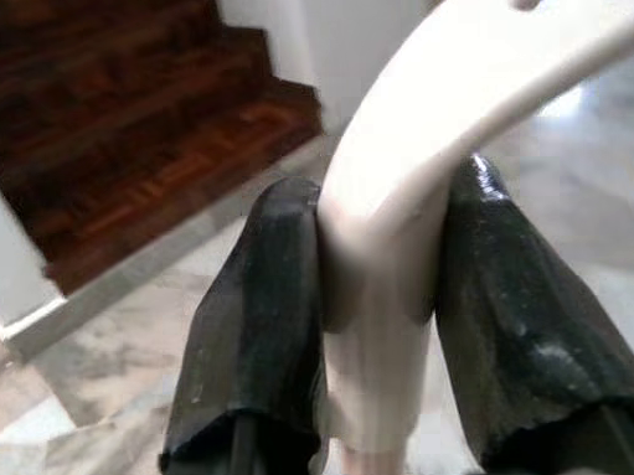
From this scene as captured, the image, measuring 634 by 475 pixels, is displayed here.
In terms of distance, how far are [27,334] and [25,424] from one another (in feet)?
0.649

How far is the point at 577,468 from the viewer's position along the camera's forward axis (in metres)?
0.075

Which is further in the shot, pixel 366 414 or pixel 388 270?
pixel 366 414

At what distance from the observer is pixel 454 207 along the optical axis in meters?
0.073

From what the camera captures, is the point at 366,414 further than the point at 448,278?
Yes

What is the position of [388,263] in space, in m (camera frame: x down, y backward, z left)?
(0.004, -0.071, -0.010)

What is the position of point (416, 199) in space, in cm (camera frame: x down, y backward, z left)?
(-0.5, -6.3, -1.2)

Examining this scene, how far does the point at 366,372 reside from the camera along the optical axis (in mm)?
94

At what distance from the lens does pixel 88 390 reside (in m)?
1.071

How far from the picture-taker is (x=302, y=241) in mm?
67

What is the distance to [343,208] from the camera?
7.0cm

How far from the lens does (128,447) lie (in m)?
0.955

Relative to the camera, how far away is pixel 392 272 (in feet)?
0.239

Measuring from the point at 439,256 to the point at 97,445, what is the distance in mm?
1063

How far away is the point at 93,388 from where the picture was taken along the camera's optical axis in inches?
42.16

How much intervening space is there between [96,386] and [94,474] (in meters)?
0.195

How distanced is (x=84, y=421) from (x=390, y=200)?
3.665 feet

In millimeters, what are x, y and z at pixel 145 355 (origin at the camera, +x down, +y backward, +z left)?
(252, -1110, 368)

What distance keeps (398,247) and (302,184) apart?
22 mm

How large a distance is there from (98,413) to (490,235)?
1.111m
